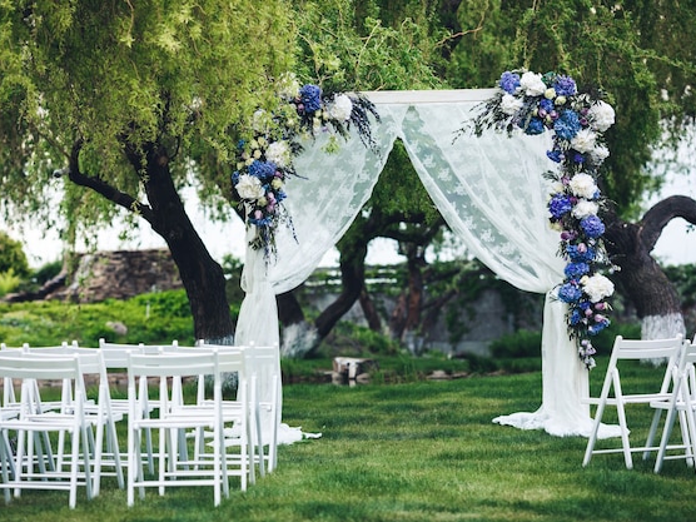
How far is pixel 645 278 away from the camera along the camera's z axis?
14825 mm

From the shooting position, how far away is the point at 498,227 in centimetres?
957

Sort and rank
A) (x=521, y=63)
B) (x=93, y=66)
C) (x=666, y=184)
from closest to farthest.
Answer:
(x=93, y=66)
(x=521, y=63)
(x=666, y=184)

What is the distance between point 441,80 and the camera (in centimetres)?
1241

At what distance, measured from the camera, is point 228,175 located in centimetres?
1265

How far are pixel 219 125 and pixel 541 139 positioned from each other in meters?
2.90

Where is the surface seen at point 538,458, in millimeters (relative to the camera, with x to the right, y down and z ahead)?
(1324, 1372, 8029)

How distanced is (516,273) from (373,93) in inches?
75.7

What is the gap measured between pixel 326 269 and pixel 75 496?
559 inches

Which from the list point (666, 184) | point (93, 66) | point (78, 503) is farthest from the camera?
point (666, 184)

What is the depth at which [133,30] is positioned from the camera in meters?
7.85

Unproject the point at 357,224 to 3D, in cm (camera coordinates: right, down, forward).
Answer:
(12, -48, 1525)

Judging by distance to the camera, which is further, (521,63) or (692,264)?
(692,264)

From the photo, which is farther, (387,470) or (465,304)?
(465,304)

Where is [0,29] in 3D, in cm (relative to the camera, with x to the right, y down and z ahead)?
(-229, -153, 759)

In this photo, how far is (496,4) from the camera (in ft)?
42.1

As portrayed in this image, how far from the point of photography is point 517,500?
639 cm

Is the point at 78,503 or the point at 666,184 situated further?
the point at 666,184

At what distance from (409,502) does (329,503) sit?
1.43 ft

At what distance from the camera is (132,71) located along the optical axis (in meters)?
7.92

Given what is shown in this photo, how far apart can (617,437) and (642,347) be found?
71.5 inches

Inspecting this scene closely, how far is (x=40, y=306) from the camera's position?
20.5m

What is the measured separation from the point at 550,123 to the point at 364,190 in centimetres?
161
